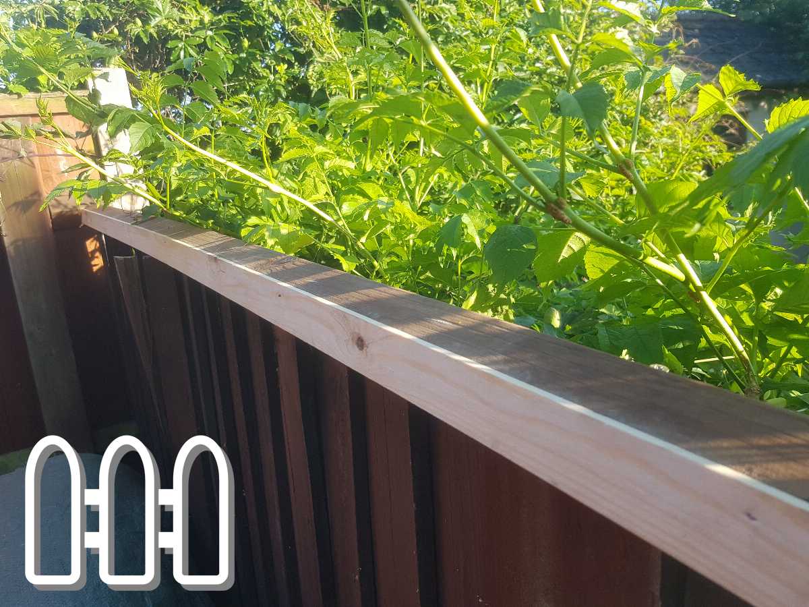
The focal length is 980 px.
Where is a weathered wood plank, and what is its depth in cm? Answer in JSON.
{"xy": [139, 351], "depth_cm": 315.9}
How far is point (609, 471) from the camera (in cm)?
126.2
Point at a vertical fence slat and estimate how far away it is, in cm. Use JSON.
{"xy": [177, 395], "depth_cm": 287.0}
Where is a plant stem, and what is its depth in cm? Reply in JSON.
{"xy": [267, 185], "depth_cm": 191.8}
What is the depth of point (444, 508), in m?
1.660
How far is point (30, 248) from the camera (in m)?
3.528
